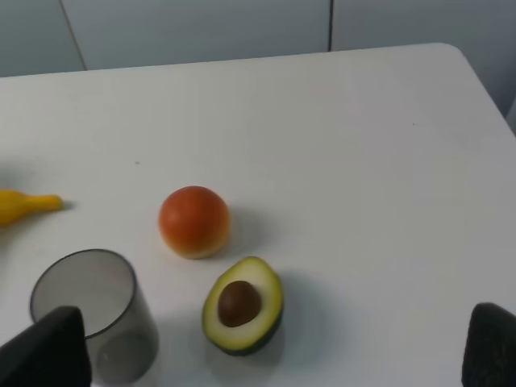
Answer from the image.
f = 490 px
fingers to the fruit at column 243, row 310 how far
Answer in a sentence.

I'd put it at 25.1 centimeters.

